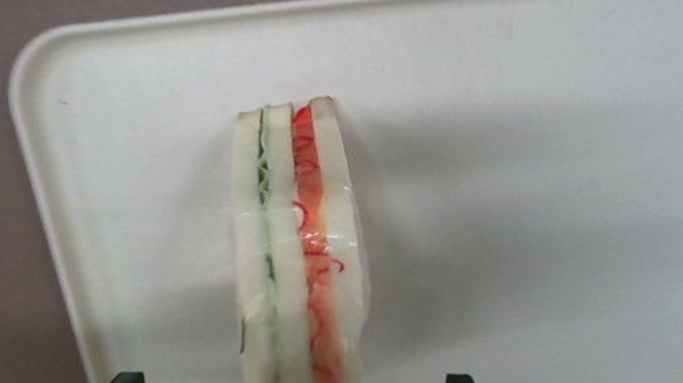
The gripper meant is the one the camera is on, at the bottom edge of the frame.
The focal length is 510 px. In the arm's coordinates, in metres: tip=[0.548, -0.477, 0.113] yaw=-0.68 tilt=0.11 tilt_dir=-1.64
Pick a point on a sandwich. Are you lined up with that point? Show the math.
Sandwich: at (301, 276)
Going straight down, the gripper lands at: (299, 359)
Gap right in the picture ≈ 0.002 m
Gap up in the picture ≈ 0.025 m
Picture right, in the arm's axes = (cos(yaw), sin(yaw)) = (cos(-0.68), sin(-0.68)) = (0.778, -0.629)
Picture up, in the arm's axes = (-sin(yaw), cos(yaw)) = (0.629, 0.778)
Move = gap right × picture right + gap up × picture up = 0.002 × (0.778, -0.629) + 0.025 × (0.629, 0.778) = (0.017, 0.018) m
Target = tip + move = (0.548, -0.477) + (0.017, 0.018) = (0.565, -0.459) m
Length of the move = √(0.017² + 0.018²) = 0.025 m
Lined up (within 0.02 m)? 0.025 ≥ 0.02, so no
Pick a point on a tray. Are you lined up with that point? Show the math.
Tray: at (543, 158)
Going straight down, the gripper lands at: (299, 359)
Gap right in the picture ≈ 0.127 m
Gap up in the picture ≈ 0.054 m
Picture right, in the arm's axes = (cos(yaw), sin(yaw)) = (cos(-0.68), sin(-0.68)) = (0.778, -0.629)
Picture up, in the arm's axes = (-sin(yaw), cos(yaw)) = (0.629, 0.778)
Move = gap right × picture right + gap up × picture up = 0.127 × (0.778, -0.629) + 0.054 × (0.629, 0.778) = (0.133, -0.038) m
Target = tip + move = (0.548, -0.477) + (0.133, -0.038) = (0.681, -0.515) m
Length of the move = √(0.133² + (-0.038)²) = 0.138 m
Lined up (within 0.02 m)? 0.138 ≥ 0.02, so no
